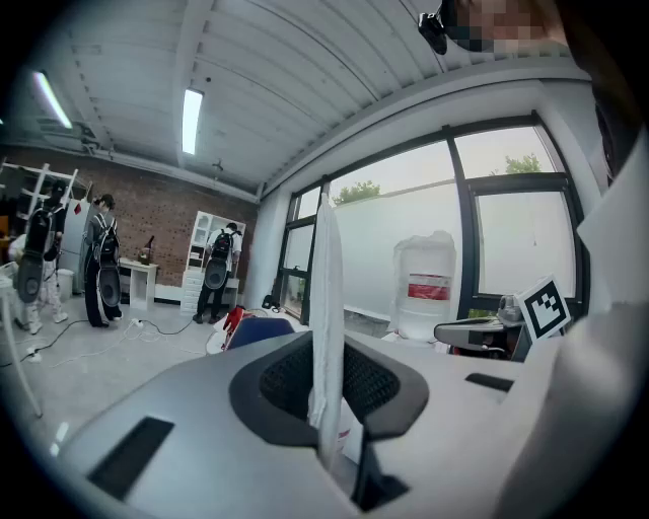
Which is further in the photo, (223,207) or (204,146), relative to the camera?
(223,207)

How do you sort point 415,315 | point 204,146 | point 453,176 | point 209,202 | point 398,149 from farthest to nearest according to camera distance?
point 209,202
point 204,146
point 398,149
point 453,176
point 415,315

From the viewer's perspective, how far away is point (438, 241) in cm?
57.5

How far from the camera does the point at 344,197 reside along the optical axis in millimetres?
2149

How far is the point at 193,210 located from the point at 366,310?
3.863 meters

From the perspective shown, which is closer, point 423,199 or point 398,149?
point 423,199

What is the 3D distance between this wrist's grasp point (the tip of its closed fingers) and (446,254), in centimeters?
69.6

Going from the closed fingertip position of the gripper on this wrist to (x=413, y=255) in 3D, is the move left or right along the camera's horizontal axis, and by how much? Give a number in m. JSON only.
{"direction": "right", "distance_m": 0.394}

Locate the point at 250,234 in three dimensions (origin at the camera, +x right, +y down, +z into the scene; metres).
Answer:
(-1.849, -0.545, 3.696)

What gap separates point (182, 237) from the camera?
2.585 meters

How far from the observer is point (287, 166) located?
8.683 ft

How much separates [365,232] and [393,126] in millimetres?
1257

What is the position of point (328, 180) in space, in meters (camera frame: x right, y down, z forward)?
(0.079, -1.252, 2.407)

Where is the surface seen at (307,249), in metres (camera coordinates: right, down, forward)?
(-0.251, -0.098, 2.458)

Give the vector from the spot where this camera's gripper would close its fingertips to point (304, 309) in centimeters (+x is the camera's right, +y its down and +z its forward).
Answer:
(-27.0, 70.7, 197.9)

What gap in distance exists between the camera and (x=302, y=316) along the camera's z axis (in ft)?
6.826

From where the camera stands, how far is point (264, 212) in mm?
3443

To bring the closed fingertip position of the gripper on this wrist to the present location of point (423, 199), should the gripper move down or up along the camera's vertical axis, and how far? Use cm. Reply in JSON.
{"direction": "up", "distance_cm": 61.0}

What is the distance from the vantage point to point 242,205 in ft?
11.577

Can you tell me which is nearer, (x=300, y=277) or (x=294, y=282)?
(x=300, y=277)

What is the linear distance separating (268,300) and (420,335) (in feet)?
8.298

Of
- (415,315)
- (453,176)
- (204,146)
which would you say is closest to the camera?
(415,315)

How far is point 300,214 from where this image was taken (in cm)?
300.4

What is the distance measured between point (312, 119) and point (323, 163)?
665mm

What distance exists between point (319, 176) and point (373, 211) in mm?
1332

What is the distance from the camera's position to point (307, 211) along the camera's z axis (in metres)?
2.836

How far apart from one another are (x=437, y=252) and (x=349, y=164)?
203.4 cm
